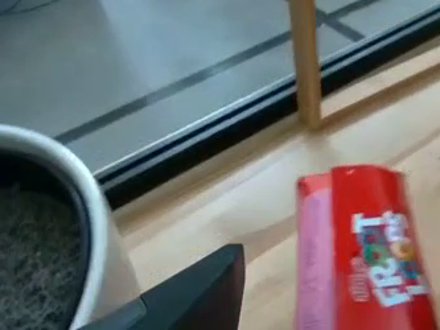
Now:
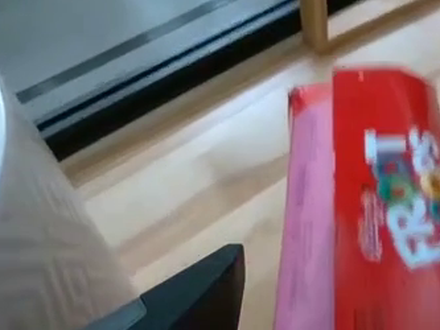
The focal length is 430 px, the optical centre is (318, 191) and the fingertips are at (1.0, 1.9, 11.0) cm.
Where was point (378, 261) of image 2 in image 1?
[364, 303]
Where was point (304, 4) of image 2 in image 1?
[300, 90]
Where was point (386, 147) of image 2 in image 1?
[369, 224]
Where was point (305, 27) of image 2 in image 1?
[301, 108]
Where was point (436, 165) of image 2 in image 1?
[404, 237]
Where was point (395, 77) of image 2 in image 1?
[373, 171]
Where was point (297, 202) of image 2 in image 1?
[306, 263]
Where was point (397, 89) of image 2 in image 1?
[374, 181]
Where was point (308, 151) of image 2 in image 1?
[313, 226]
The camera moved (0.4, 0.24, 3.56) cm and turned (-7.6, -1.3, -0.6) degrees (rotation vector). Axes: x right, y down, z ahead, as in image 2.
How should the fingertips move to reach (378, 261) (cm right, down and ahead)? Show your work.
In image 1: (364, 303)
Lens distortion: small, but the point shifts too little to triangulate reliably
Depth by eye ≈ 7.7 cm
Right of the camera = (x - centre x) × depth / focal length = (378 - 318) × 7.7 / 430 = 1.1 cm
Down from the camera = (y - centre y) × depth / focal length = (261 - 191) × 7.7 / 430 = 1.3 cm
From the fingertips = (right, down, depth) - fingertips = (1.1, 1.3, 7.7) - (1.0, 1.9, 11.0) = (0.1, -0.6, -3.3) cm
Would closing now pinch that exact spot? maybe
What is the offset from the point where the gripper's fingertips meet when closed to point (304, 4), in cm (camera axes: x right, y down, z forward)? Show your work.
In image 1: (300, 90)
Lens distortion: small, but the point shifts too little to triangulate reliably
Depth by eye ≈ 27.4 cm
Right of the camera = (x - centre x) × depth / focal length = (304 - 318) × 27.4 / 430 = -0.9 cm
Down from the camera = (y - centre y) × depth / focal length = (4 - 191) × 27.4 / 430 = -11.9 cm
From the fingertips = (right, down, depth) - fingertips = (-0.9, -11.9, 27.4) - (1.0, 1.9, 11.0) = (-1.9, -13.8, 16.4) cm
Would closing now pinch that exact spot? no
